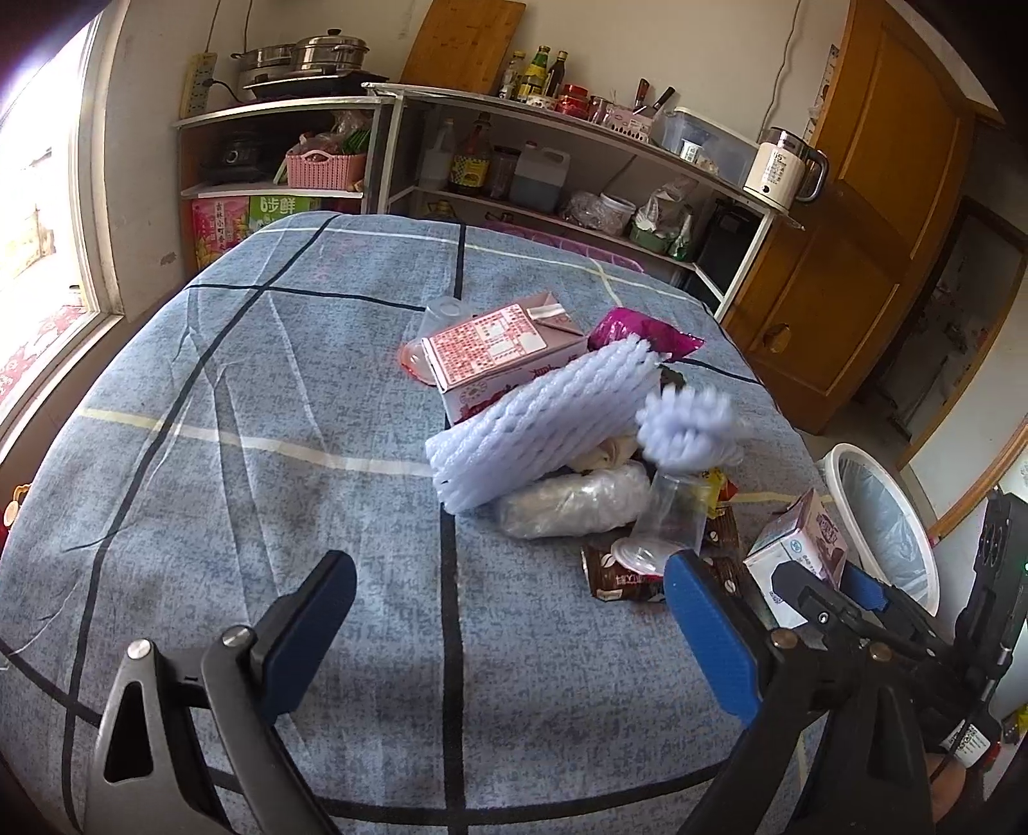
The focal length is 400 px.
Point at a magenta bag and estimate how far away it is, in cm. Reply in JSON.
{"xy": [619, 323], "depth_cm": 20.0}
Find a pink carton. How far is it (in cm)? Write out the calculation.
Position in the image: (508, 346)
Opposite edges: (435, 382), (574, 324)
Span in the image = √((574 − 435)² + (382 − 324)²) = 151 px
Real span ≈ 6.8 cm
Distance from the camera = focal length × real span ÷ span in the image = 400 × 6.8 ÷ 151 = 18.0 cm
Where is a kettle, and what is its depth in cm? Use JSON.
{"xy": [783, 164], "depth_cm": 61.7}
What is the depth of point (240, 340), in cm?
20.7
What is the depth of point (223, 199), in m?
0.775
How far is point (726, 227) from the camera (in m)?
1.067
